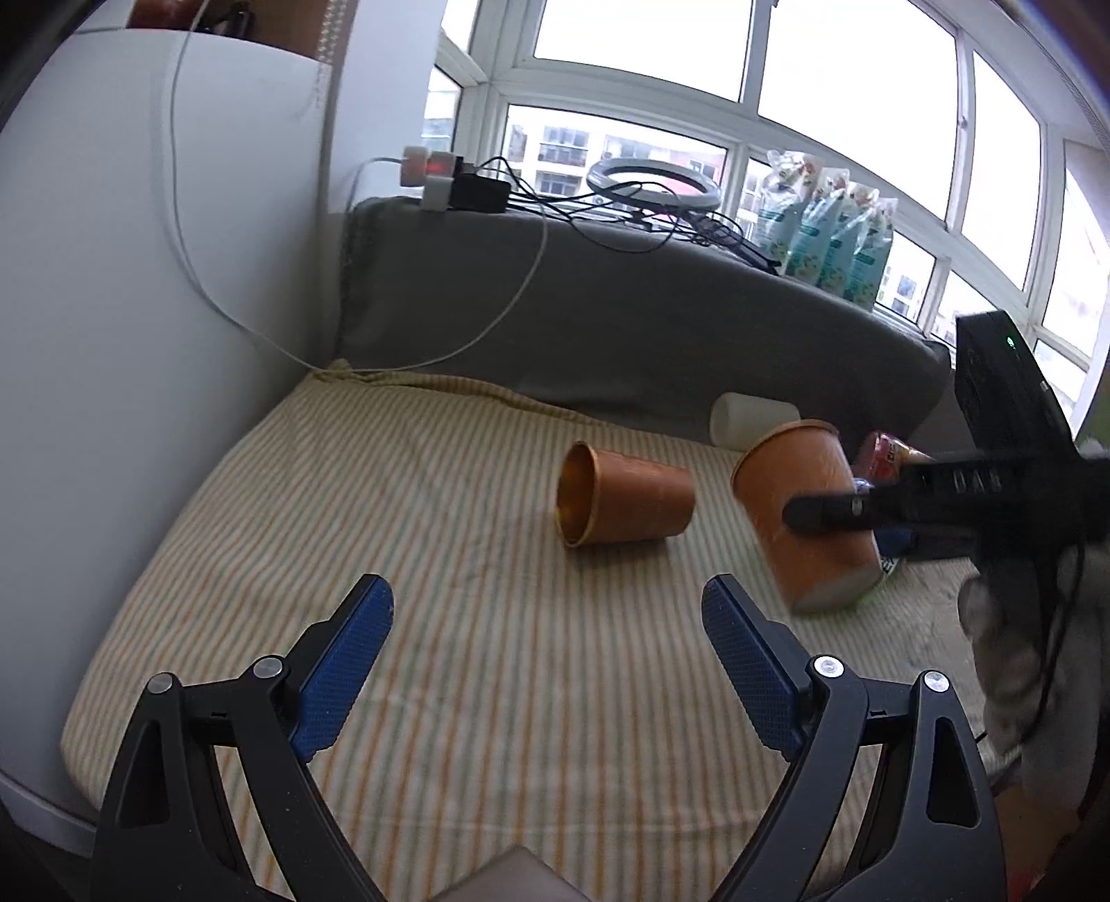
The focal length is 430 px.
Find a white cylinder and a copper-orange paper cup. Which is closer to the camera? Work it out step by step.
White cylinder: pixel (741, 421), depth ≈ 44.9 cm
Copper-orange paper cup: pixel (610, 496), depth ≈ 26.5 cm
Depths: 26.5 < 44.9
Closer to the camera: copper-orange paper cup
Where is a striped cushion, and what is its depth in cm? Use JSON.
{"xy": [549, 699], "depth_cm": 20.3}
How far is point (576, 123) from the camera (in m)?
0.923
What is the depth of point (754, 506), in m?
0.205
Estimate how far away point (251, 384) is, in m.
0.374
